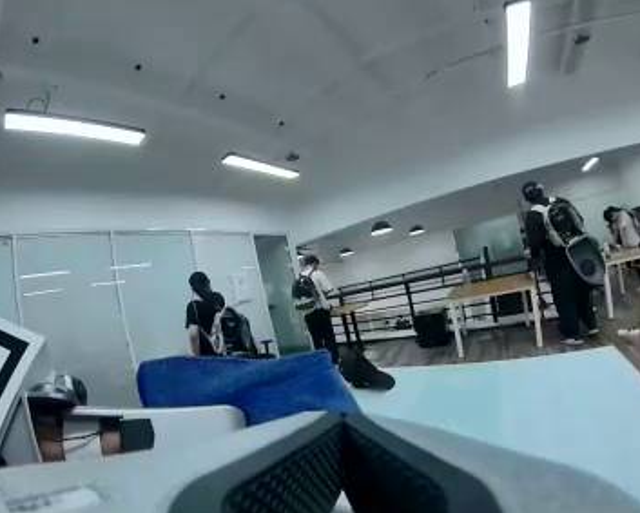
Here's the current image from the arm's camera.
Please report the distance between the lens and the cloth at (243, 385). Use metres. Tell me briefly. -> About 0.17 m.
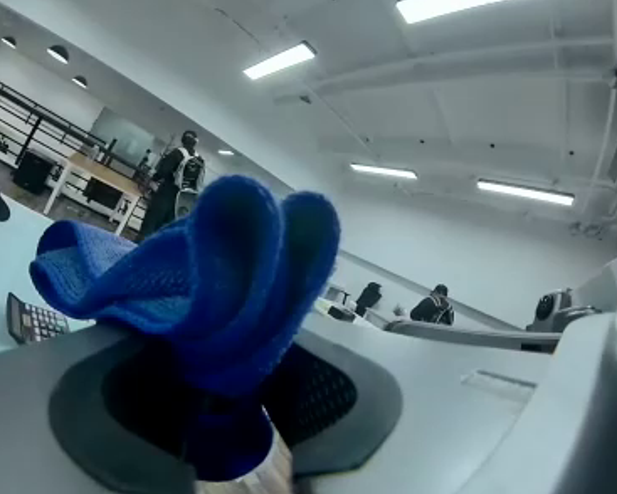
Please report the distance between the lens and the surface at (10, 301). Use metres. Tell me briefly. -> About 0.27 m.
